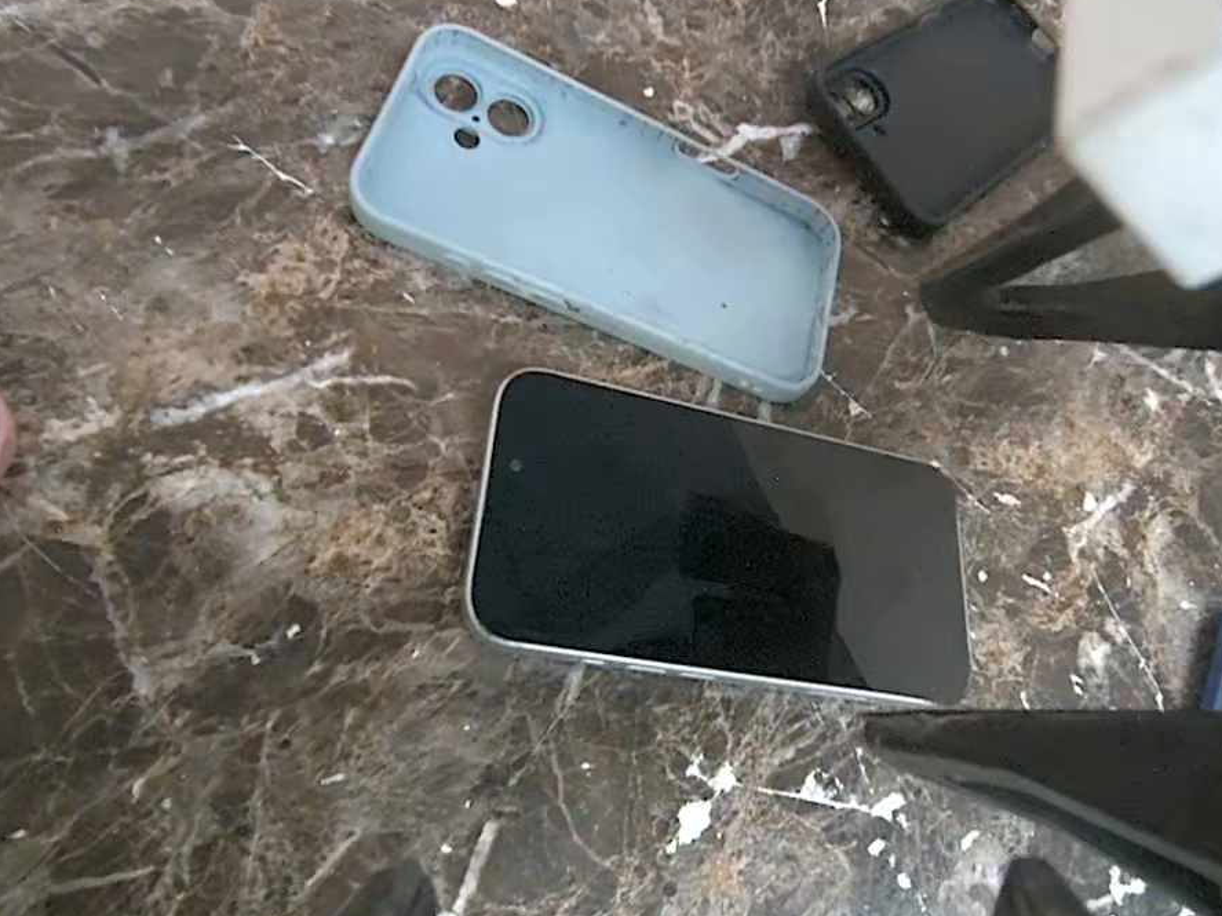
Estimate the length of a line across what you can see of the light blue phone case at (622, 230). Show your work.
True size ≈ 15.3 cm
Edges: (382, 111), (825, 331)
Size in the image = √((825 - 382)² + (331 - 111)²) = 495 px
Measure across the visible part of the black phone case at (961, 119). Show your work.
True size ≈ 7.4 cm
Edges: (893, 30), (1006, 177)
Size in the image = √((1006 - 893)² + (177 - 30)²) = 185 px
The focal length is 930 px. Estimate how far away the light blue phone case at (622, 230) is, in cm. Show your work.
Distance = focal length · true size / size in the image = 930 · 15.3 / 495 = 28.7 cm
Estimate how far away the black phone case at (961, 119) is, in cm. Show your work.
Distance = focal length · true size / size in the image = 930 · 7.4 / 185 = 37.2 cm
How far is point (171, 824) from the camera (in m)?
0.191
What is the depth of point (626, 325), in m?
0.275
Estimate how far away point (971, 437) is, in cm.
31.7
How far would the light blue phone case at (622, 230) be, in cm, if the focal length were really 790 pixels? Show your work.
Distance = focal length · true size / size in the image = 790 · 15.3 / 495 = 24.4 cm
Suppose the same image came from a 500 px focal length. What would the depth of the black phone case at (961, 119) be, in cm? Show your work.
Distance = focal length · true size / size in the image = 500 · 7.4 / 185 = 20.0 cm
